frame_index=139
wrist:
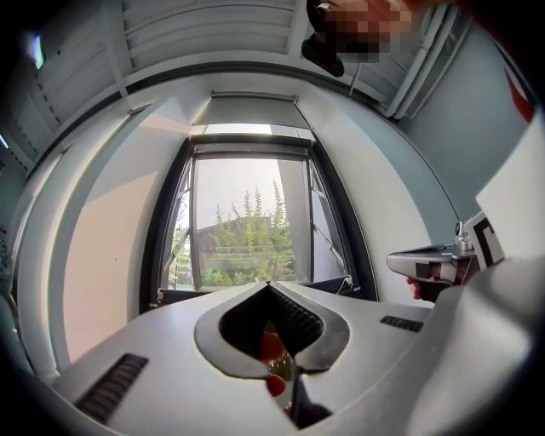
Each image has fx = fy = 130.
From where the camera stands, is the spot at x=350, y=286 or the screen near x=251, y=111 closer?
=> The spot at x=350, y=286.
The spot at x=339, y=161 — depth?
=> About 21.5 inches.
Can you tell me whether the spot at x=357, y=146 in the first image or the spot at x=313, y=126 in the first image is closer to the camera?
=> The spot at x=357, y=146 in the first image.
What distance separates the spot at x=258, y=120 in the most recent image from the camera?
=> About 26.3 inches.
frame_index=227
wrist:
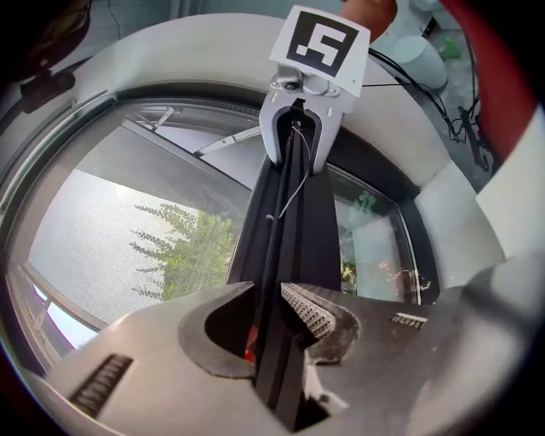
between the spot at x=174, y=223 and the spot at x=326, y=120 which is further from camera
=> The spot at x=174, y=223.
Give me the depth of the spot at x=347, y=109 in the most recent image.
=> About 4.3 inches.
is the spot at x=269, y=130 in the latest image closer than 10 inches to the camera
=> Yes.
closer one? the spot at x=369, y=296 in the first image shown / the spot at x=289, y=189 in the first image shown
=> The spot at x=369, y=296 in the first image shown.
